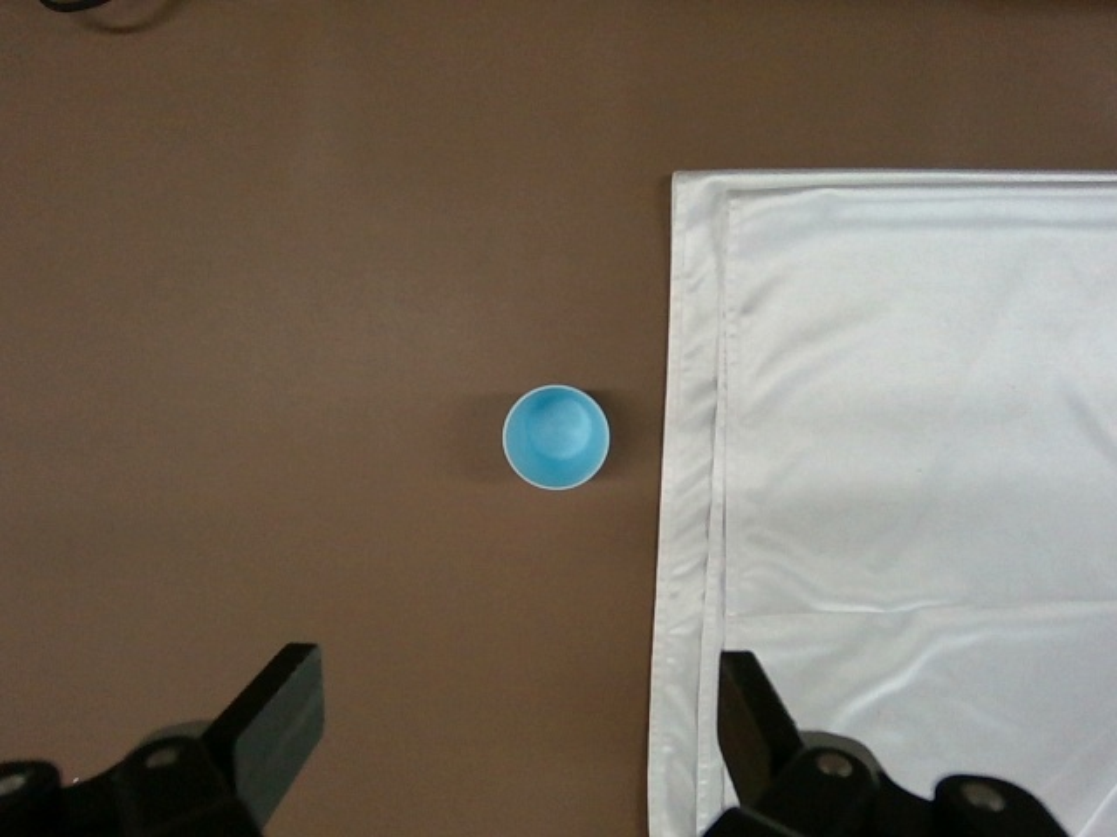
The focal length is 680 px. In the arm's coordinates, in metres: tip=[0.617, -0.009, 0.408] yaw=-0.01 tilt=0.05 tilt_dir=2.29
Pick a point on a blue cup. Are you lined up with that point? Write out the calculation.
Blue cup: at (555, 428)
Going straight down, the gripper lands at: (566, 488)
Error right in the picture ≈ -0.011 m
Error up in the picture ≈ 0.041 m
Picture right, in the arm's axes = (cos(yaw), sin(yaw)) = (cos(-0.01), sin(-0.01)) = (1.000, -0.010)
Picture up, in the arm's axes = (-sin(yaw), cos(yaw)) = (0.010, 1.000)
Move = error right × picture right + error up × picture up = -0.011 × (1.000, -0.010) + 0.041 × (0.010, 1.000) = (-0.011, 0.041) m
New position = tip + move = (0.617, -0.009) + (-0.011, 0.041) = (0.606, 0.032) m
Distance to move = √((-0.011)² + 0.041²) = 0.042 m
Lined up (within 0.02 m)? 0.042 ≥ 0.02, so no
